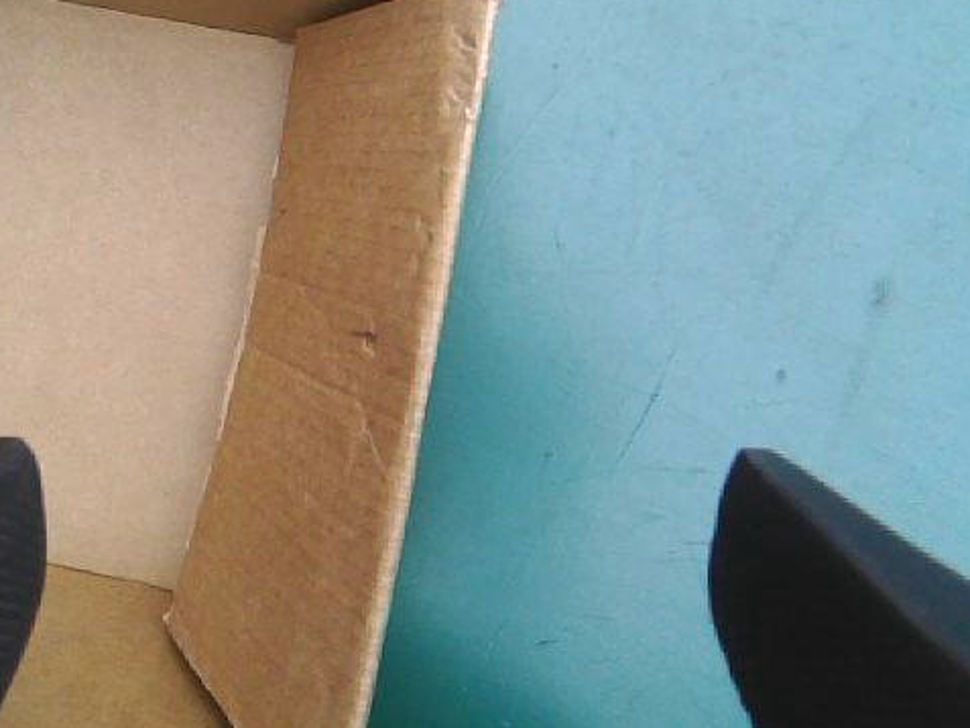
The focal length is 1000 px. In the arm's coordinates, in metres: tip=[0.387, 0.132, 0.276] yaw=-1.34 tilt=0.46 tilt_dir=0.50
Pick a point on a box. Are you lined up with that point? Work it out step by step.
Box: pixel (112, 155)
Where the gripper would land: (426, 444)
Gap right in the image ~ -0.108 m
Gap up in the image ~ 0.077 m
Image right, in the arm's axes = (cos(yaw), sin(yaw)) = (cos(-1.34), sin(-1.34)) = (0.229, -0.973)
Image up, in the arm's axes = (-sin(yaw), cos(yaw)) = (0.973, 0.229)
Move = gap right * image right + gap up * image up = -0.108 * (0.229, -0.973) + 0.077 * (0.973, 0.229) = (0.050, 0.123) m
Goal = tip + move = (0.387, 0.132) + (0.050, 0.123) = (0.437, 0.255) m
Length of the move = sqrt(0.050**2 + 0.123**2) = 0.133 m
Lined up (within 0.02 m)? 0.133 >= 0.02, so no
